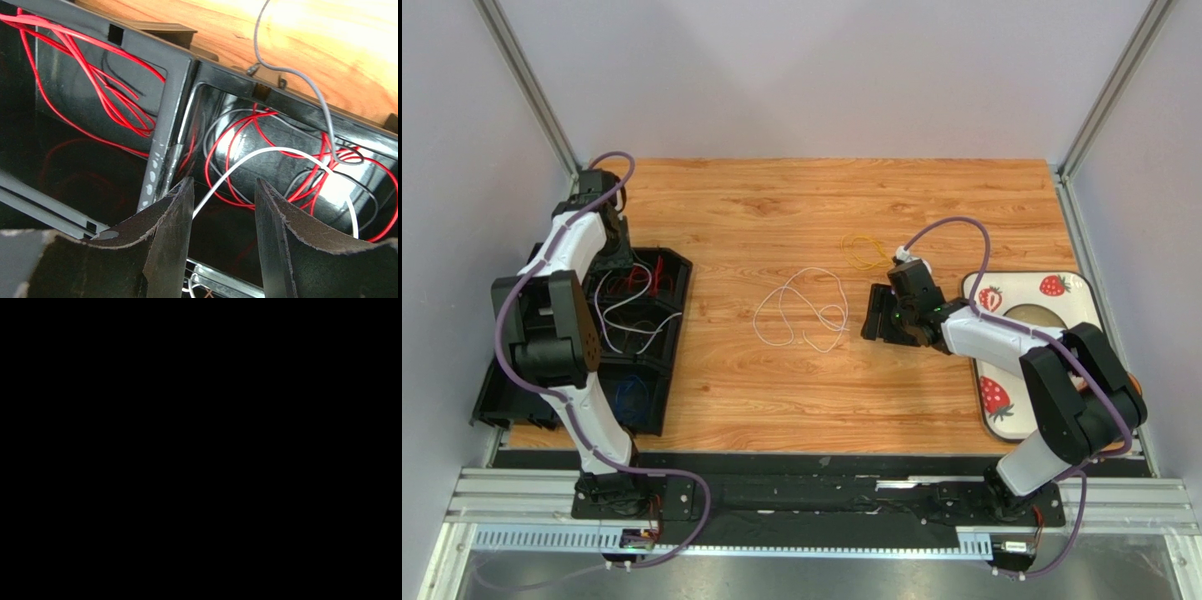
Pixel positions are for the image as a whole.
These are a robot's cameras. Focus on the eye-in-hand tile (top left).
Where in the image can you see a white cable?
(268, 149)

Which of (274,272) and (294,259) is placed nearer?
(294,259)

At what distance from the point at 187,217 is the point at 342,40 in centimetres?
14.2

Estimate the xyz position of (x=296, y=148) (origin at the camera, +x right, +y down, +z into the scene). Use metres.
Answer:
(0.073, 0.000, 0.193)

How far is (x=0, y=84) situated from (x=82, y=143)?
70 mm

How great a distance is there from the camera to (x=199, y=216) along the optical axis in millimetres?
197

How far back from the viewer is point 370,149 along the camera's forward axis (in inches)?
4.24

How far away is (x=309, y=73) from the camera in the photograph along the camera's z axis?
173 millimetres

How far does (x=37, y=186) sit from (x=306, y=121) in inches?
6.39

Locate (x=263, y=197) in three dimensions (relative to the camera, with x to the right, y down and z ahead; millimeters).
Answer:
(27, 20, 110)

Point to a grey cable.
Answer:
[324, 106]

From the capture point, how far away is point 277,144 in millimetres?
196

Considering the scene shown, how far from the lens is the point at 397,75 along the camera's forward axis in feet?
0.52

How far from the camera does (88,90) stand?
0.22m

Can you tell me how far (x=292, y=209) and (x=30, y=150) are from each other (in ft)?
0.62

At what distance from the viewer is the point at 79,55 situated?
129mm

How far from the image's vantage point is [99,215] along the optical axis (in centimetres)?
16.9

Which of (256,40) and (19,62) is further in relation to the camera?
(19,62)

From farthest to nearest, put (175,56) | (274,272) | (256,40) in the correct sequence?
(256,40) → (175,56) → (274,272)
